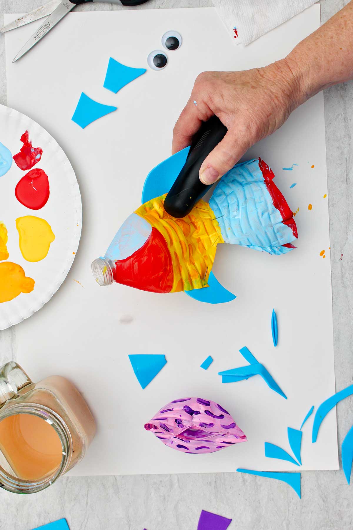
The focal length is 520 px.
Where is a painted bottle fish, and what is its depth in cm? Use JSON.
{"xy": [197, 233], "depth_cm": 51.0}
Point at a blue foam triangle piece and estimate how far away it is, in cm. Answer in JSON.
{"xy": [89, 111], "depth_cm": 54.8}
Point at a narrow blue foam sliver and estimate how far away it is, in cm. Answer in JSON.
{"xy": [278, 476], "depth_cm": 54.4}
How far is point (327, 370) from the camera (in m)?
0.545
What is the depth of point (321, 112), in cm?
54.5
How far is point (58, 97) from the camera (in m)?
0.549
